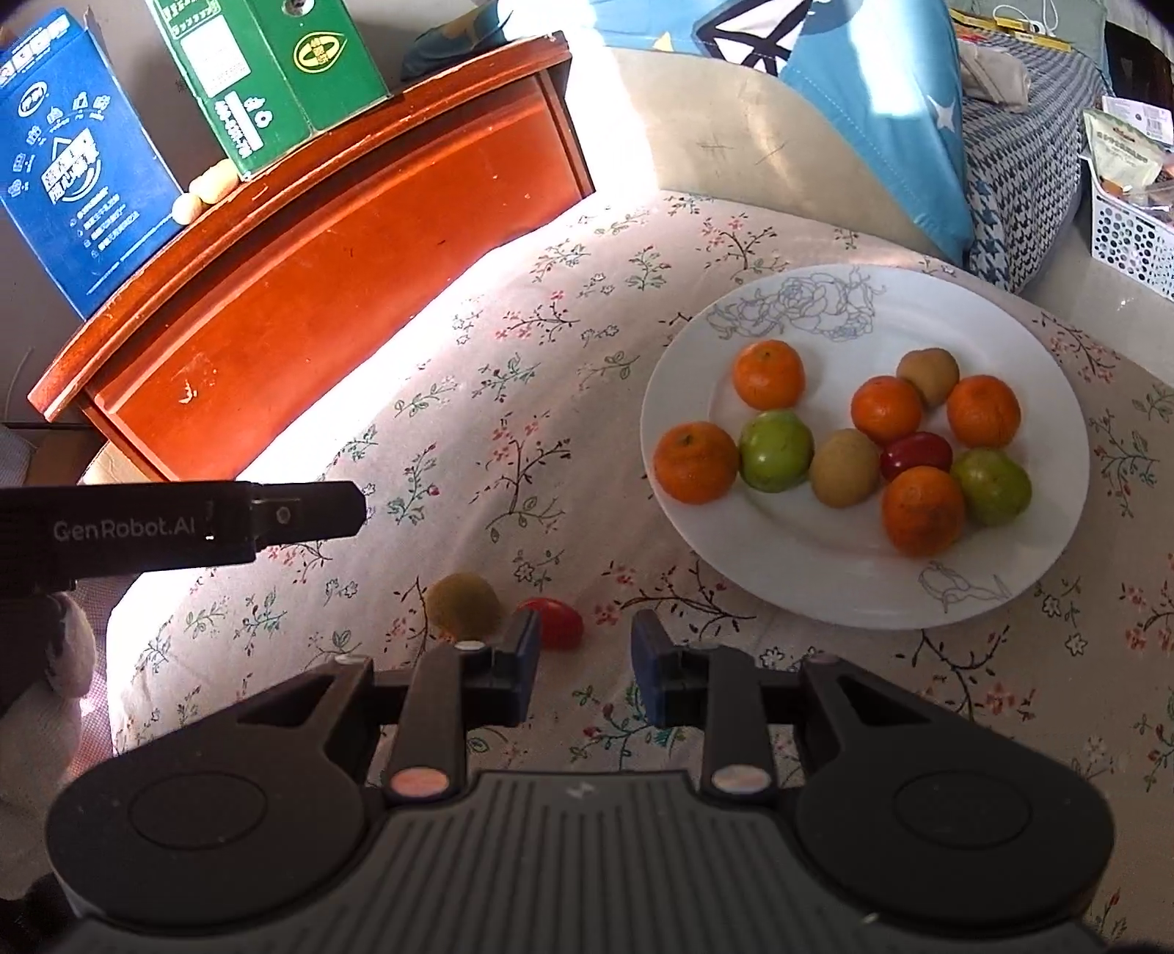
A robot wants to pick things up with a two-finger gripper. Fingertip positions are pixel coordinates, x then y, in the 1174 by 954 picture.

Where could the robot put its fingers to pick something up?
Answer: [[684, 418], [693, 561]]

